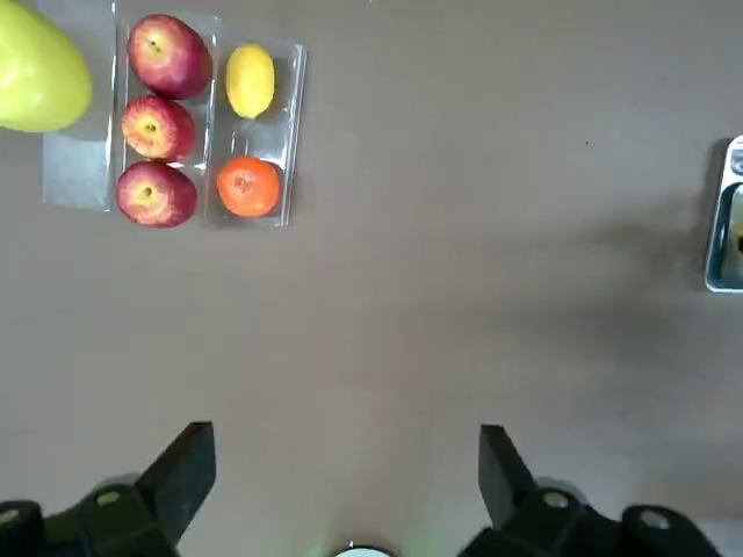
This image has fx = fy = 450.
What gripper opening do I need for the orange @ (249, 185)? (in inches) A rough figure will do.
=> About 3 in
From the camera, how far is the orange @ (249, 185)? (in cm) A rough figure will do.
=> About 55 cm
